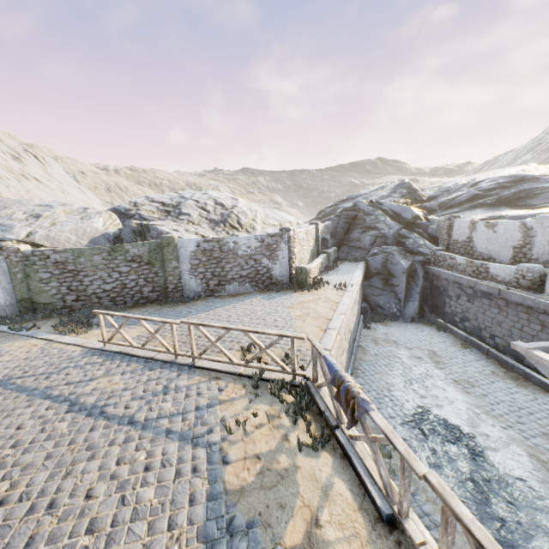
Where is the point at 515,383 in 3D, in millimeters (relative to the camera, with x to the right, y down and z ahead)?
(9704, 4411, 11070)

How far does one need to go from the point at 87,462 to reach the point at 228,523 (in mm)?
2768

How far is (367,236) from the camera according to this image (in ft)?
67.7

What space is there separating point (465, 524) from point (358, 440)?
1945 millimetres

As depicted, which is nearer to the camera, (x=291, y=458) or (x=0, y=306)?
(x=291, y=458)

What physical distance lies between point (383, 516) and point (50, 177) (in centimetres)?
7921

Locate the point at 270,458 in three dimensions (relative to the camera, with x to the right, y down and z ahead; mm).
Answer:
(-64, 3027, 4516)

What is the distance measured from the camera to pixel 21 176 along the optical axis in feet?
133

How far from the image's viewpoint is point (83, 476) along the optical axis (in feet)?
14.4

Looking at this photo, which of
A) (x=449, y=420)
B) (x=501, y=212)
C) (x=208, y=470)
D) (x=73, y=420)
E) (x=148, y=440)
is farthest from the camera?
(x=501, y=212)

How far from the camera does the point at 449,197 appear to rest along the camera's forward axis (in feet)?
85.7

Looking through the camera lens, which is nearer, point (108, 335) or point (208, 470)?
point (208, 470)

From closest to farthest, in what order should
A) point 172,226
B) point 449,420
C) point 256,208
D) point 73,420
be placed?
point 73,420 → point 449,420 → point 172,226 → point 256,208

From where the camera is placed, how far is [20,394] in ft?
21.9

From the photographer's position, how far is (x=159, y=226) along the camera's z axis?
1570cm

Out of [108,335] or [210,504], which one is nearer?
[210,504]

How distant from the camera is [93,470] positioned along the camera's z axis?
14.7 feet

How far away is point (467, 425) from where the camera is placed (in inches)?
360

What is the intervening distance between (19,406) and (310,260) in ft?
51.1

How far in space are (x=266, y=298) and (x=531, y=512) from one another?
10.4 m

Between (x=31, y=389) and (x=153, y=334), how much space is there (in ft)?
9.92

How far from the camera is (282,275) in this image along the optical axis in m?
14.7

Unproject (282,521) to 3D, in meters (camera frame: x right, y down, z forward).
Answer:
(0.11, 3.22, 3.57)
